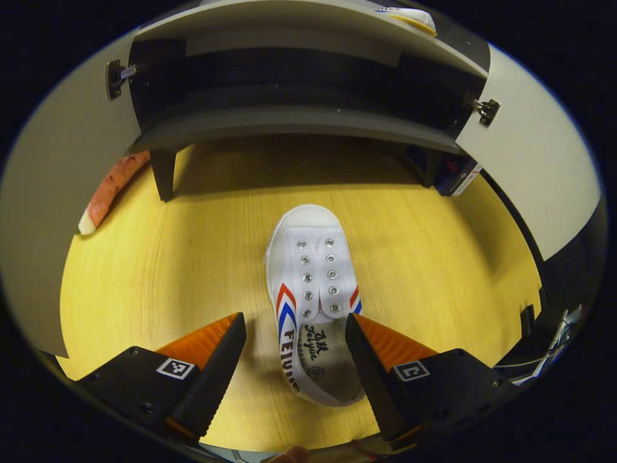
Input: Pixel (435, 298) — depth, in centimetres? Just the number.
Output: 22.7
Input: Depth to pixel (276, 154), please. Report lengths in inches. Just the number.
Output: 13.8
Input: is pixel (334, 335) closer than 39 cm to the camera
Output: yes
